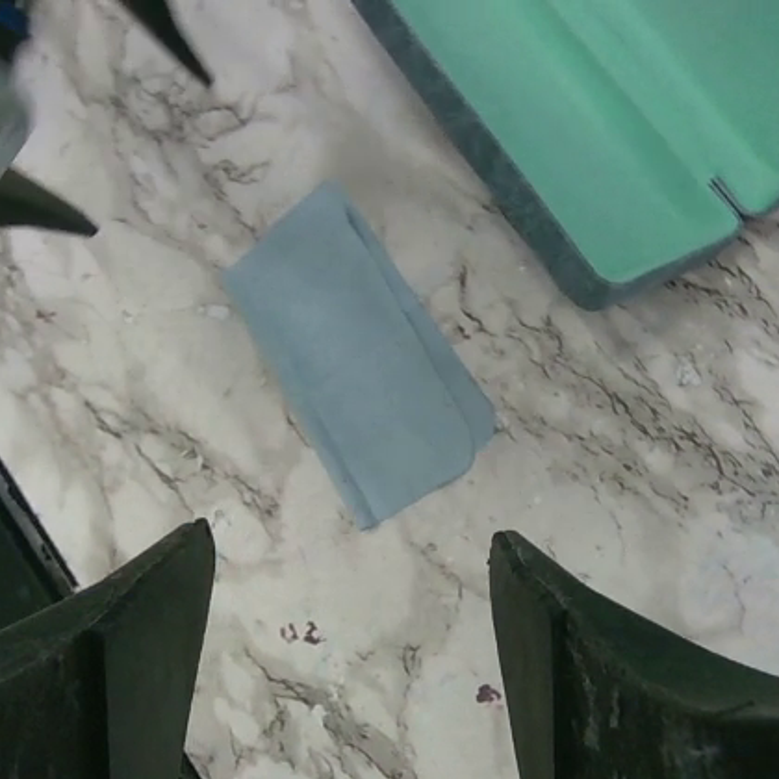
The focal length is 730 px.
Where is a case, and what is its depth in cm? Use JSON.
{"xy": [627, 128], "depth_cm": 26.0}
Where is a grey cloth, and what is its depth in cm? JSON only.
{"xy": [390, 407], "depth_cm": 29.9}
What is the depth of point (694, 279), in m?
0.252
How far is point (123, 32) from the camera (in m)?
0.361
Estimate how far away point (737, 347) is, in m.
0.246
